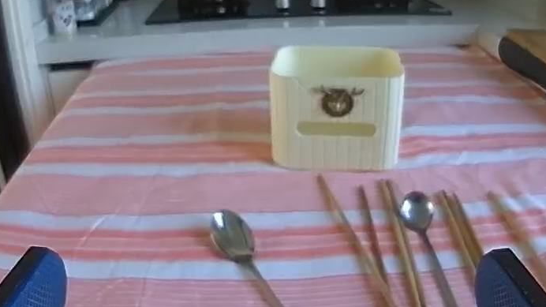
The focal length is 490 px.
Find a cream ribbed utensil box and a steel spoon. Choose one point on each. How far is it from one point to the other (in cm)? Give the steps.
Cream ribbed utensil box: pixel (336, 101), depth ~ 56.2 cm
Steel spoon: pixel (231, 233), depth ~ 46.2 cm
Offset across the image ~ 17.3 cm
Depth offset = 56.2 - 46.2 = 10.0 cm
Distance = sqrt(offset across the image**2 + depth offset**2) = sqrt(17.3**2 + 10.0**2) = 20.0 cm
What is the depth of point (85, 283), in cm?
41.7
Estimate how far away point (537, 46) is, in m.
0.824
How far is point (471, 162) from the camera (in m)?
0.601
